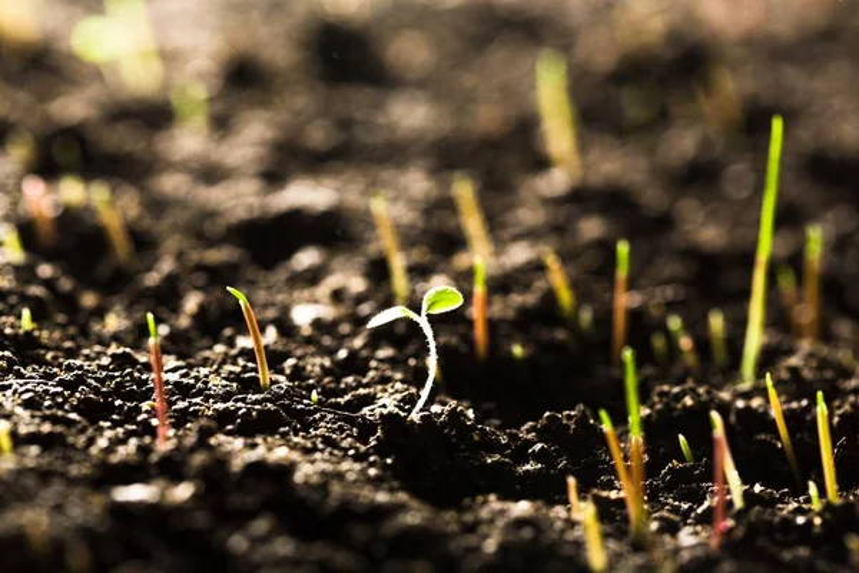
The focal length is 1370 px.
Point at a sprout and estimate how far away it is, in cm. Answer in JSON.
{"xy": [763, 254], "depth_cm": 28.2}
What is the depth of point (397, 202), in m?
0.35
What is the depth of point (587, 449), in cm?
25.7
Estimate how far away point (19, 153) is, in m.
0.35
